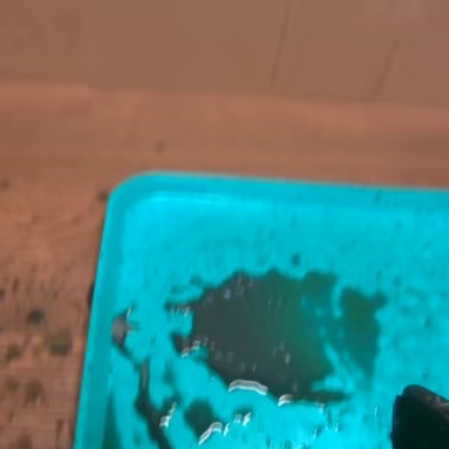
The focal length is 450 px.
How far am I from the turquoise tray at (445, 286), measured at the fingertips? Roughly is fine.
328 mm
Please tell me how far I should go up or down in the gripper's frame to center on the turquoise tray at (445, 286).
down by 107 mm
